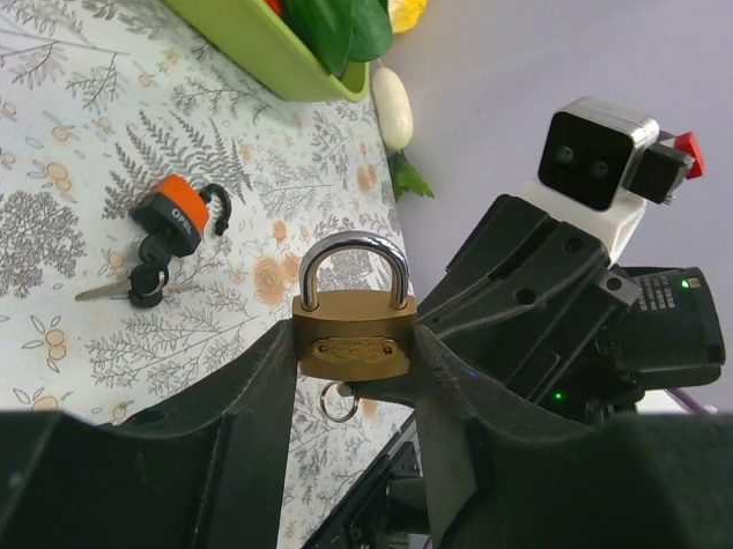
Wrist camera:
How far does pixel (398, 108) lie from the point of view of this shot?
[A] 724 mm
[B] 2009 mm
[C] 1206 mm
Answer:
[A]
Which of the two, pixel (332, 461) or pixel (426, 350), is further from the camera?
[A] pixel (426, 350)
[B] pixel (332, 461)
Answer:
[B]
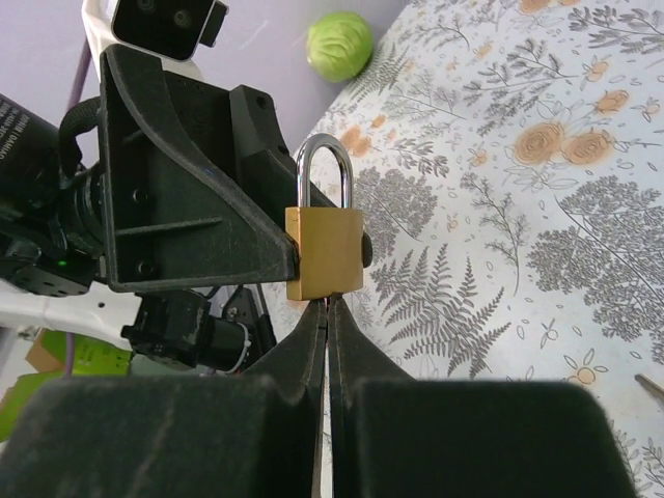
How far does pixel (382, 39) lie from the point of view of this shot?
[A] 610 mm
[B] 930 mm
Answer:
[A]
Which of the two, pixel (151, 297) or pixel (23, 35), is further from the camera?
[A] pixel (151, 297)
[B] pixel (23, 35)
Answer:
[B]
